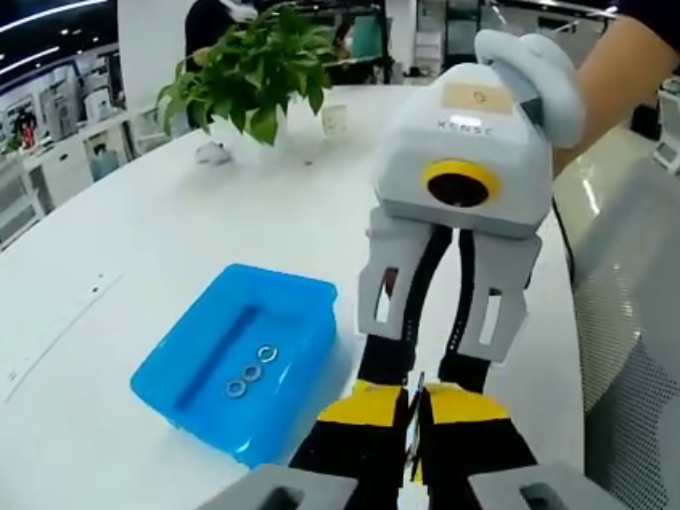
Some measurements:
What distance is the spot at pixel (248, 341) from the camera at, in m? Approx. 0.316 meters
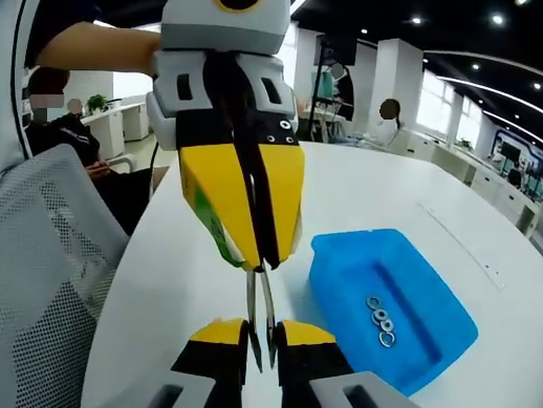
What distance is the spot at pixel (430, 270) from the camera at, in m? Approx. 0.182 meters
